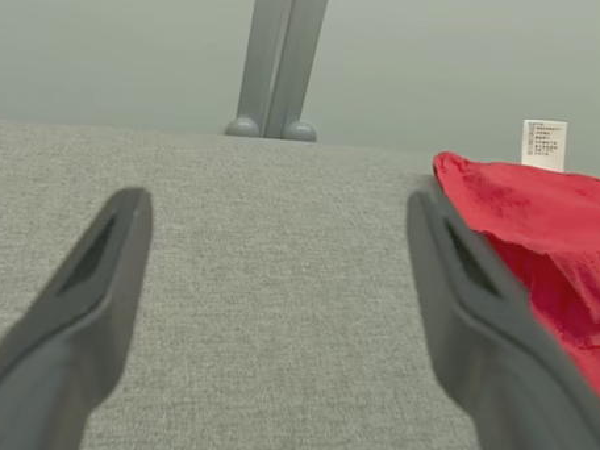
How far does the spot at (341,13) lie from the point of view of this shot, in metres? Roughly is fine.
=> 0.69 metres or so.
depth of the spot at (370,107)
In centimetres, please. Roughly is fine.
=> Depth: 77 centimetres.
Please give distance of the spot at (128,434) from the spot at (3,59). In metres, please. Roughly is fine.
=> Just about 0.55 metres.
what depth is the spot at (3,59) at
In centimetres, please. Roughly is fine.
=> About 64 centimetres from the camera.
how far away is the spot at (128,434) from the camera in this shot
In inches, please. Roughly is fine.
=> Roughly 8 inches.
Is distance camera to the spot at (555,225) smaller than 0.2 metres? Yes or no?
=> no
